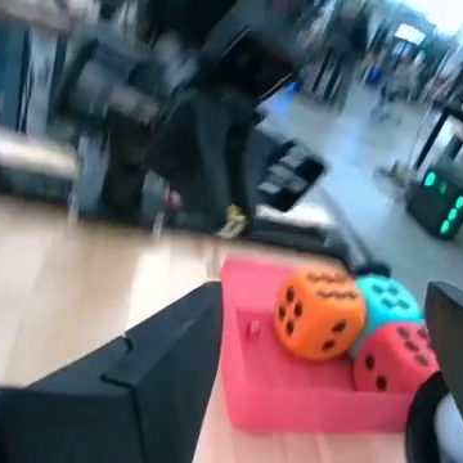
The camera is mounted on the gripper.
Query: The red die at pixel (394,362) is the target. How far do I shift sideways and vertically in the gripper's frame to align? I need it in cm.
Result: To center the red die at pixel (394,362) on the tool axis, the gripper moves 9.2 cm right and 21.7 cm down.
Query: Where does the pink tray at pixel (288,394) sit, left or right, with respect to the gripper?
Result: Left.
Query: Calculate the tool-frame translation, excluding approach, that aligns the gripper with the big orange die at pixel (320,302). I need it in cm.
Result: It's 2.0 cm right and 17.5 cm down in the gripper's frame.
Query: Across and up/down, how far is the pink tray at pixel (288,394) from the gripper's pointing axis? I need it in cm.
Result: Aligning the claw with the pink tray at pixel (288,394) in the gripper frame takes 1.3 cm left and 20.2 cm down.
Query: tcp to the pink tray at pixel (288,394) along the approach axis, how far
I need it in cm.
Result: Approximately 18.7 cm.
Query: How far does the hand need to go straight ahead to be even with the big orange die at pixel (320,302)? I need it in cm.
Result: Approx. 29.1 cm.
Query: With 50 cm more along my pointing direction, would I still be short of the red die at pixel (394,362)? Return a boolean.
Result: False
